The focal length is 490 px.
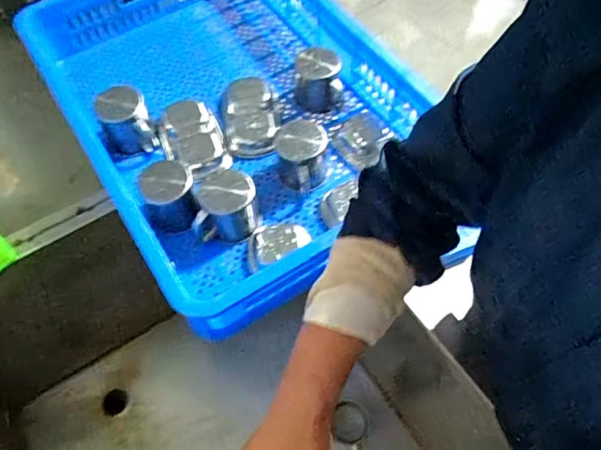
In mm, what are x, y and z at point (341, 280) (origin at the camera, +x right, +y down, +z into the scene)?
(33, 45, 392)

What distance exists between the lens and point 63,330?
88.7 cm

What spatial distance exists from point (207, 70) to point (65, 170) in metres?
0.536

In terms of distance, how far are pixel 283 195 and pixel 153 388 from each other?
507 mm

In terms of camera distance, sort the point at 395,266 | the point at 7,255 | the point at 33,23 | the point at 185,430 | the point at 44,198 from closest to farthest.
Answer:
the point at 395,266 < the point at 7,255 < the point at 33,23 < the point at 185,430 < the point at 44,198

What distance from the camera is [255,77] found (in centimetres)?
77.6

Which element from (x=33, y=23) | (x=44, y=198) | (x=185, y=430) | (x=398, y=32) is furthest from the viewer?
(x=398, y=32)

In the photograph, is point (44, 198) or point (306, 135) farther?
point (44, 198)

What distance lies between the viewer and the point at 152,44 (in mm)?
840

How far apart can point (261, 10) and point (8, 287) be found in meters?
0.622

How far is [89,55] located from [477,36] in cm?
164.0

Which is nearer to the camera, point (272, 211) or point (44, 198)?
point (272, 211)

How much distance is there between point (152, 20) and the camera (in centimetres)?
84.3

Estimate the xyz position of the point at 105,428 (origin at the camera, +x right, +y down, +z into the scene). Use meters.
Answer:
(-0.355, 0.372, 0.898)

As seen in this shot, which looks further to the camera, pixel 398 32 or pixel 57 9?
pixel 398 32

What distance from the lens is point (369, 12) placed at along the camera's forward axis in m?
1.848

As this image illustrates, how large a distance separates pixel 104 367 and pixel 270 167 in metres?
0.541

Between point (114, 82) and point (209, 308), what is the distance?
45.7 cm

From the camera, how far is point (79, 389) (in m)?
0.916

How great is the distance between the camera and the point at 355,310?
38.1cm

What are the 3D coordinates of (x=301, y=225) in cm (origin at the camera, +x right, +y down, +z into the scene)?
(0.1, 0.0, 65.0)

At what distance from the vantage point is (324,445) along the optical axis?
0.344m

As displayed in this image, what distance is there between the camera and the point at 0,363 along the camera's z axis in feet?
2.760
